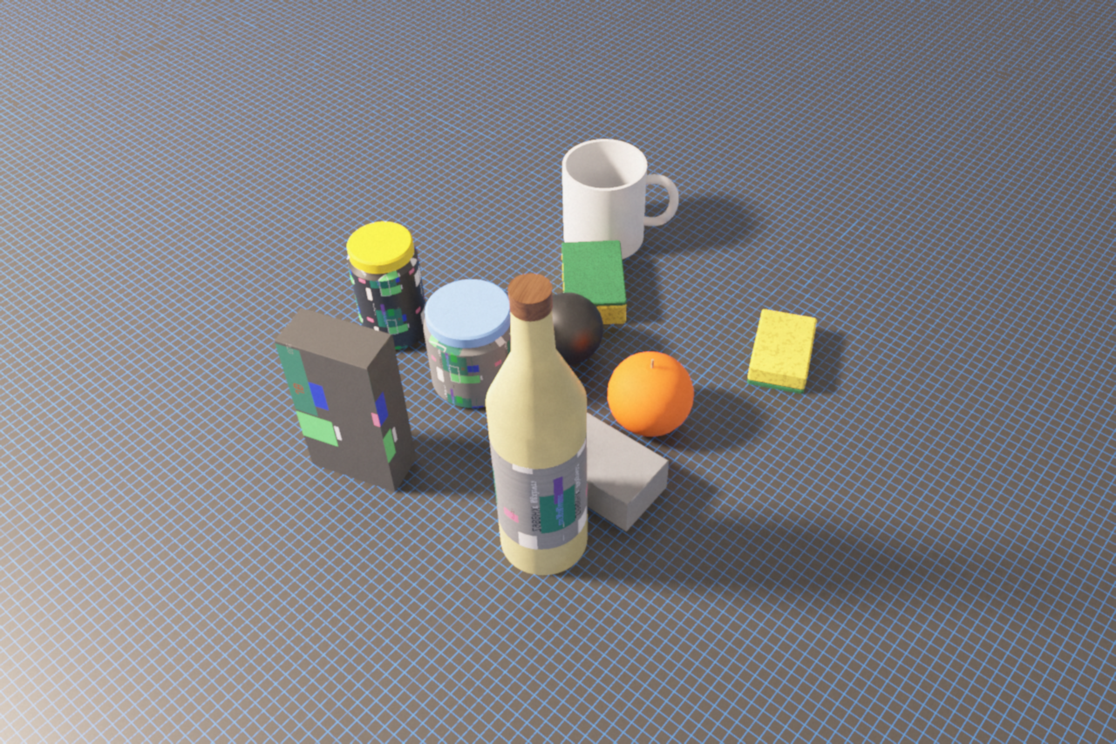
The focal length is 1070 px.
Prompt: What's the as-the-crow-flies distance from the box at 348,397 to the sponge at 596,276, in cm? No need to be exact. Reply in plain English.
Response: That's roughly 34 cm.

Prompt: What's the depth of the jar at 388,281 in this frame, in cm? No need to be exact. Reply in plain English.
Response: Estimated at 103 cm.

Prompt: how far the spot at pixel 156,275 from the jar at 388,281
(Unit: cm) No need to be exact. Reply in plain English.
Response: They're about 33 cm apart.

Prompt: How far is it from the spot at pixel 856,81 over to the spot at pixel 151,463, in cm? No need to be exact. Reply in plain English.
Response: The distance is about 100 cm.

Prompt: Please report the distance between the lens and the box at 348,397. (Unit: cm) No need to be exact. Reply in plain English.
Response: The camera is 90 cm from the box at 348,397.

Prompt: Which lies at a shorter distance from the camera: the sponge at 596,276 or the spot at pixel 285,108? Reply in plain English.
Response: The sponge at 596,276 is nearer.

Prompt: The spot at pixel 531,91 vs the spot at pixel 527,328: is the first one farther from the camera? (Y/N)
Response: Y

